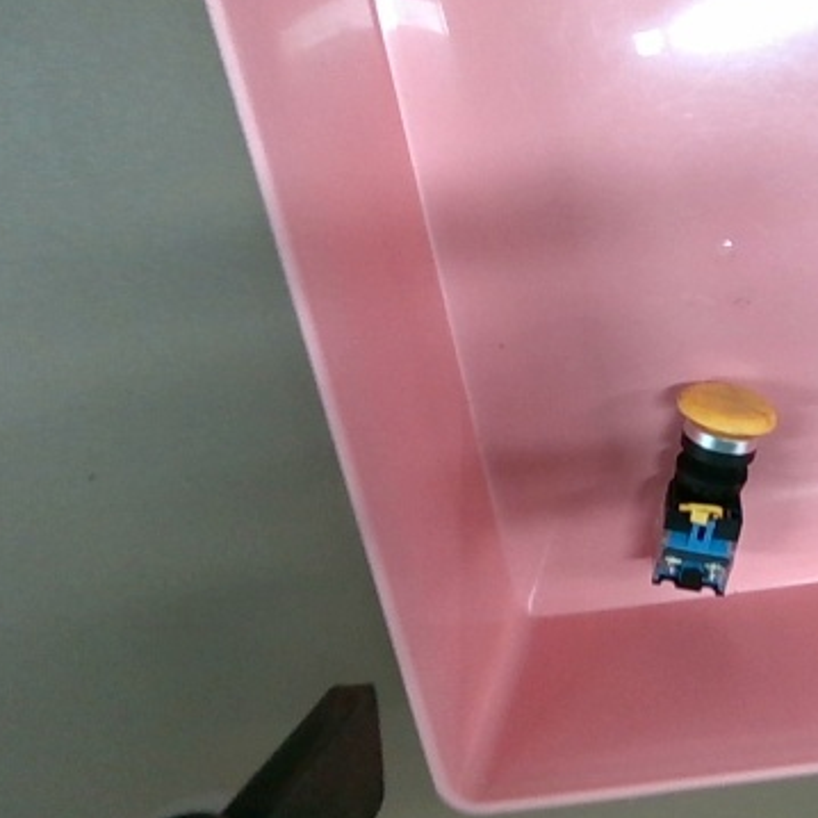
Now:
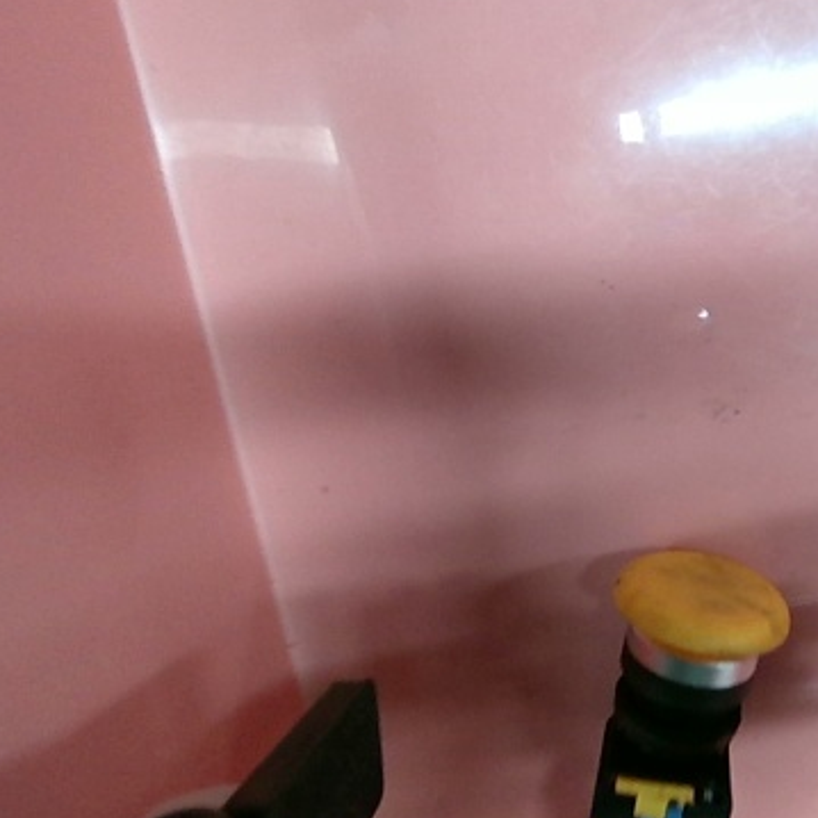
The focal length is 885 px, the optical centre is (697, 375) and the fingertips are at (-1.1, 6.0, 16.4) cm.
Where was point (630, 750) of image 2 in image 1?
[685, 492]
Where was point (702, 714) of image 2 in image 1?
[727, 469]
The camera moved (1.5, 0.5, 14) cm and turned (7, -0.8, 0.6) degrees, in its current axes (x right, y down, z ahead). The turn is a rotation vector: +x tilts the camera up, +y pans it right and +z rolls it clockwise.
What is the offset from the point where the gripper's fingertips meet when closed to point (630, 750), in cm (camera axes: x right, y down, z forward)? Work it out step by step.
Same point in image 1: (685, 492)
Lens distortion: small
With the camera's turn undone = (685, 492) rotated by (-7, 0.8, -0.6) degrees = (699, 604)
Shift in y = 604 - 750 = -146 px
Pixels from centre = 604 - 375 = 229 px
Depth = (focal length * move down - pixels from centre * move ahead) / shift = (885 * 0.5 - 229 * 14) / (-146) = (442.5 - 3206) / (-146) = -2763.5 / (-146) = 18.9 cm
Right of the camera = (x - centre x) * depth / focal length = (630 - 697) * 18.9 / 885 = -1.4 cm
Down from the camera = (y - centre y) * depth / focal length = (750 - 375) * 18.9 / 885 = 8.0 cm
From the fingertips = (right, down, depth) - fingertips = (-1.4, 8.0, 18.9) - (-1.1, 6.0, 16.4) = (-0.3, 2.0, 2.5) cm
Is that point where the fingertips would close? no
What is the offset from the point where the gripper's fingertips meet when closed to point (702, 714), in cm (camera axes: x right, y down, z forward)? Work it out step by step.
Same point in image 1: (727, 469)
Lens distortion: small
With the camera's turn undone = (727, 469) rotated by (-7, 0.8, -0.6) degrees = (742, 580)
Shift in y = 580 - 714 = -134 px
Pixels from centre = 580 - 375 = 205 px
Depth = (focal length * move down - pixels from centre * move ahead) / shift = (885 * 0.5 - 205 * 14) / (-134) = (442.5 - 2870) / (-134) = -2427.5 / (-134) = 18.1 cm
Right of the camera = (x - centre x) * depth / focal length = (702 - 697) * 18.1 / 885 = 0.1 cm
Down from the camera = (y - centre y) * depth / focal length = (714 - 375) * 18.1 / 885 = 6.9 cm
From the fingertips = (right, down, depth) - fingertips = (0.1, 6.9, 18.1) - (-1.1, 6.0, 16.4) = (1.2, 0.9, 1.7) cm
Is that point where the fingertips would close? no
